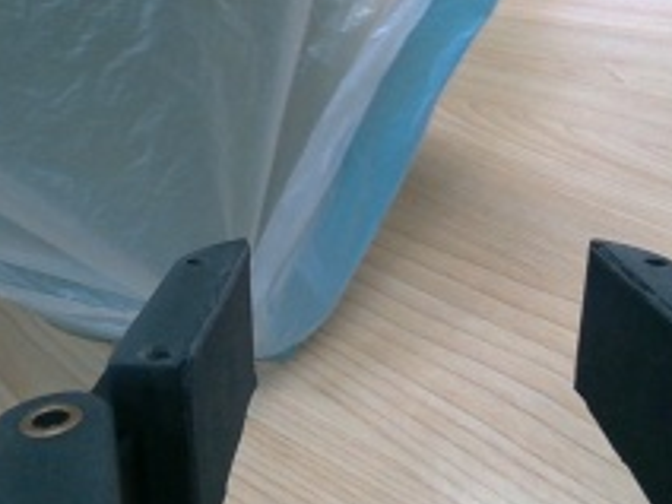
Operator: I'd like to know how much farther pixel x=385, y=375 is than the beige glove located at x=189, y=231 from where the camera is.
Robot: Not in this picture.
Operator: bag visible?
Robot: Yes.
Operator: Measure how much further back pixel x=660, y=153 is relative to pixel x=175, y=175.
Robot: 111 millimetres.
